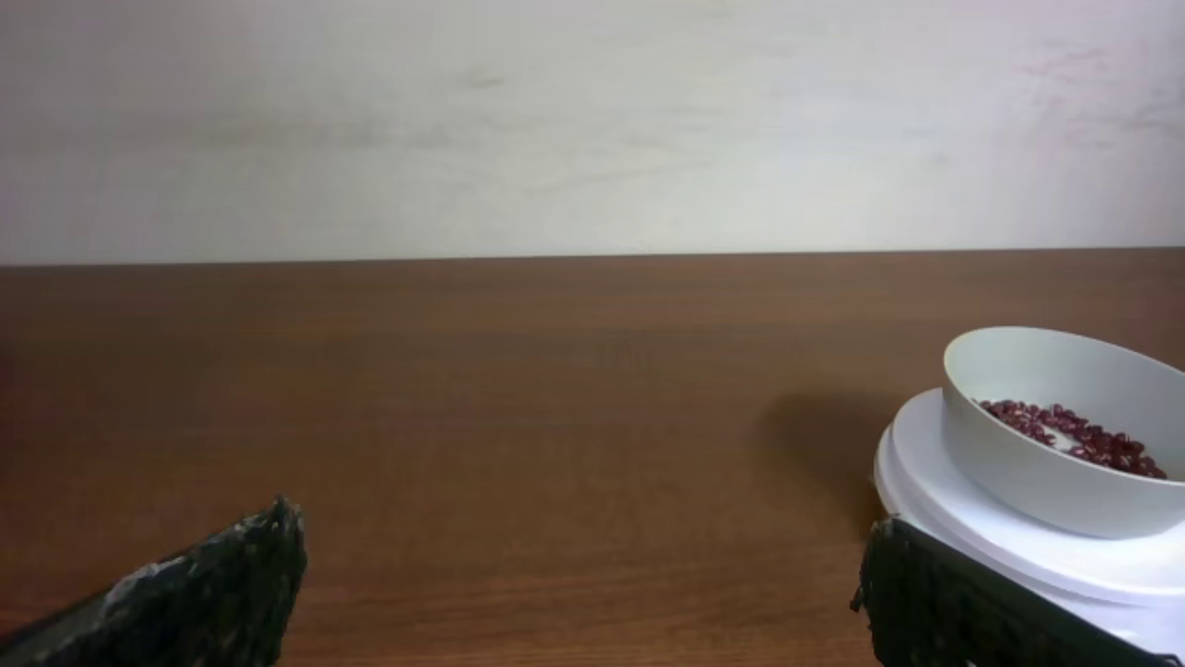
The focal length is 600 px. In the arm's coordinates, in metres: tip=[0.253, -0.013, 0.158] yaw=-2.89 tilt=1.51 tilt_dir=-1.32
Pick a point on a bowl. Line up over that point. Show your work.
Bowl: at (1043, 367)
Where the gripper would land: below the picture
Error right in the picture: about 0.245 m
Error up in the picture: about 0.206 m
Picture right, in the arm's axes = (cos(yaw), sin(yaw)) = (cos(-2.89), sin(-2.89)) = (-0.969, -0.249)
Picture up, in the arm's axes = (-sin(yaw), cos(yaw)) = (0.249, -0.969)
Move = error right * picture right + error up * picture up = 0.245 * (-0.969, -0.249) + 0.206 * (0.249, -0.969) = (-0.186, -0.261) m
Target = tip + move = (0.253, -0.013) + (-0.186, -0.261) = (0.067, -0.274) m
Length of the move = sqrt((-0.186)^2 + (-0.261)^2) = 0.320 m
Lined up already (within 0.02 m)? 0.320 >= 0.02, so no
